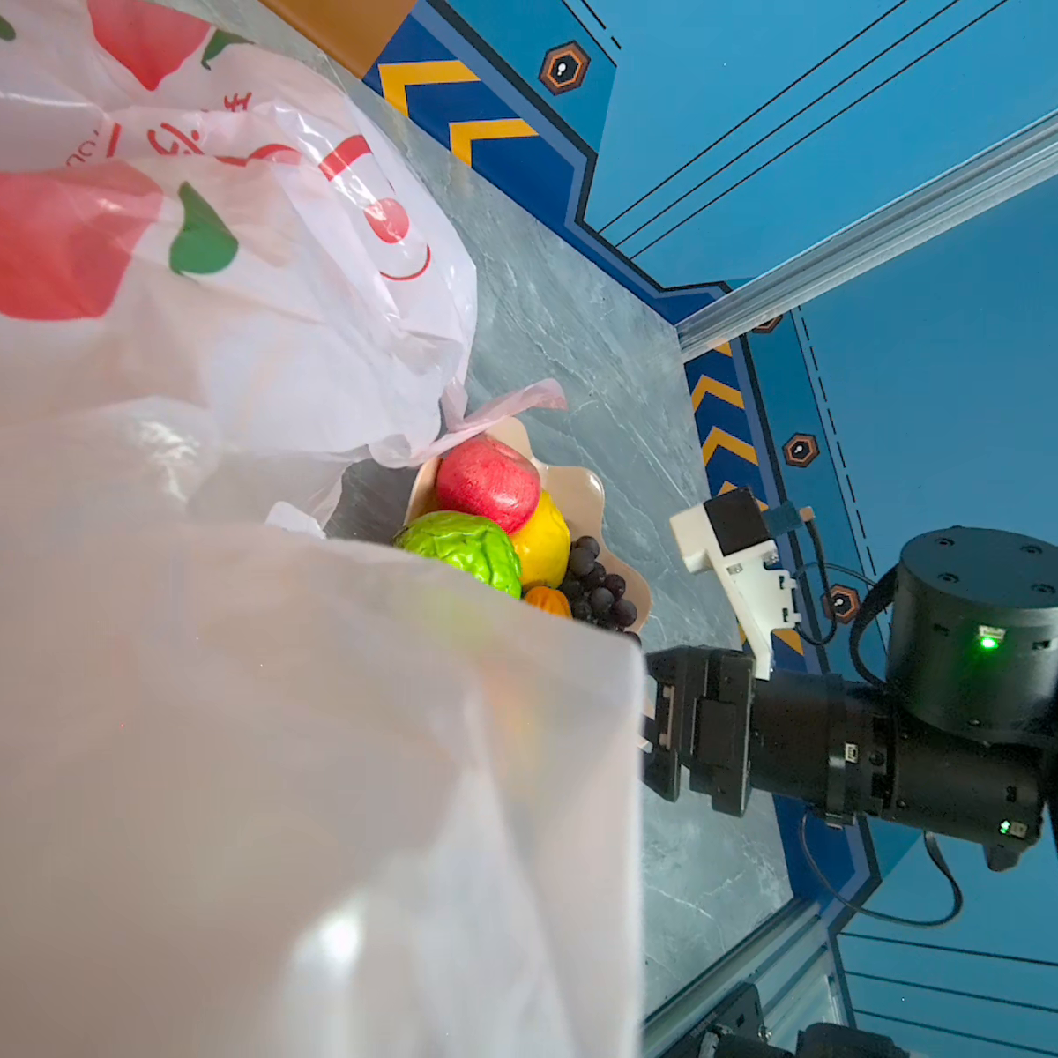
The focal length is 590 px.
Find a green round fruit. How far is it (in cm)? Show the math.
Location: (450, 538)
Endpoints: (415, 520), (520, 566)
Span in pixels = √((520 − 415)² + (566 − 520)²) = 115 px
Real span ≈ 6.1 cm
Depth = focal length × real span / span in pixels = 590 × 6.1 / 115 = 31.3 cm
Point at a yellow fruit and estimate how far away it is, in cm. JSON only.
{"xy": [545, 538], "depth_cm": 38.3}
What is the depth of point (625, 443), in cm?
67.1
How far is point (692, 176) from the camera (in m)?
0.668
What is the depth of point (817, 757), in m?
0.269
